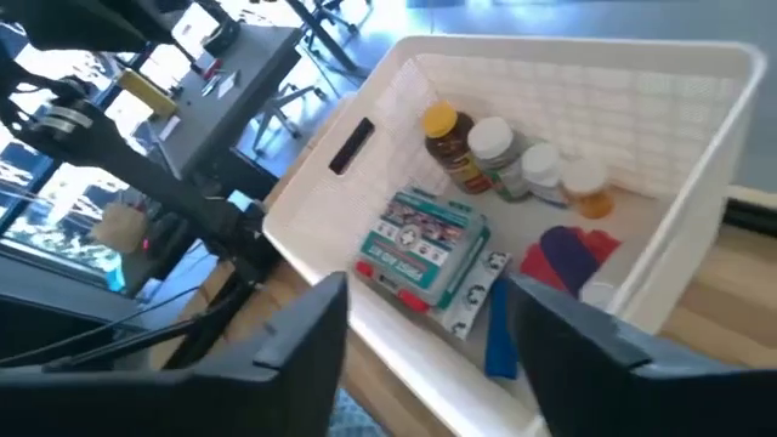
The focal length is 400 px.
To guide a person at the camera from the yellow cap at x=440, y=119 to the purple tube at x=561, y=254, do I say go left or right?
right
If the yellow cap at x=440, y=119 and the purple tube at x=561, y=254 were packed into a tray keeping their left-to-right order from the photo, which end would the purple tube at x=561, y=254 go in, right or left?
right
